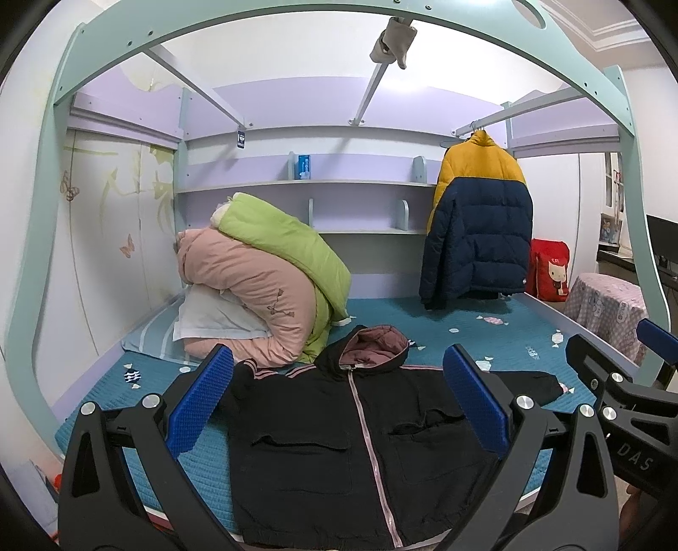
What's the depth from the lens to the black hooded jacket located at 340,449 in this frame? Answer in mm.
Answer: 478 mm
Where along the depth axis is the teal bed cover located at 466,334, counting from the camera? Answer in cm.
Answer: 100.7 cm
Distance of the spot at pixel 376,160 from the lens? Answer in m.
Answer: 1.238 m
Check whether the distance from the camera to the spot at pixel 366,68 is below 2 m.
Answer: yes
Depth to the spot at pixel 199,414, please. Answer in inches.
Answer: 3.1 in
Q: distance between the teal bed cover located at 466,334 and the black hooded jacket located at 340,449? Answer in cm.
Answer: 77.1 cm
